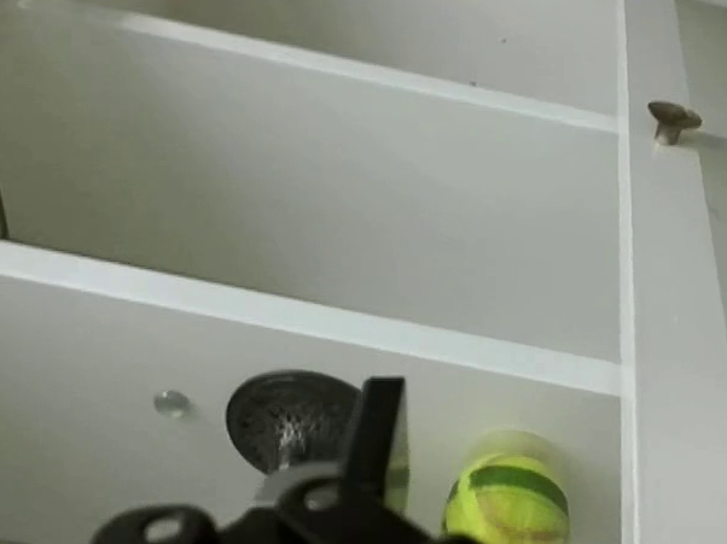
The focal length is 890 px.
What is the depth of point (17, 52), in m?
0.687
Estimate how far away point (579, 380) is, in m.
0.443
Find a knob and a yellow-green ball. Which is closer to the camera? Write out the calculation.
Knob: pixel (674, 121), depth ≈ 58.4 cm
Yellow-green ball: pixel (509, 516), depth ≈ 41.9 cm
Depths: 41.9 < 58.4
Closer: yellow-green ball
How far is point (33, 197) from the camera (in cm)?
77.0
